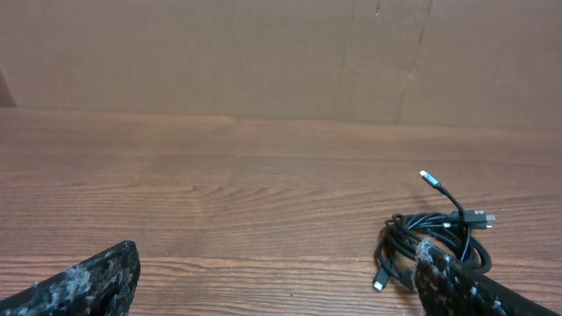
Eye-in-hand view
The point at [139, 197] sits 36.9 cm from the camera.
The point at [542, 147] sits 58.1 cm from the camera.
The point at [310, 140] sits 54.2 cm from the camera.
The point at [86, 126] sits 53.4 cm from the camera.
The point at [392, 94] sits 61.5 cm from the camera.
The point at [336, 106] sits 62.4 cm from the camera.
